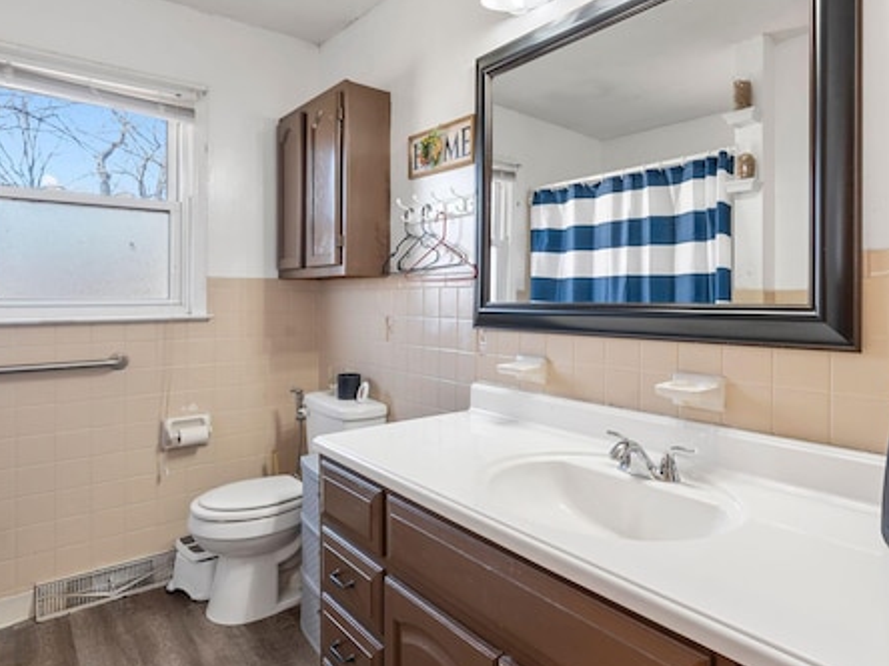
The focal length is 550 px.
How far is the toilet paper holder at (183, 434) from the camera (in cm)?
241.0
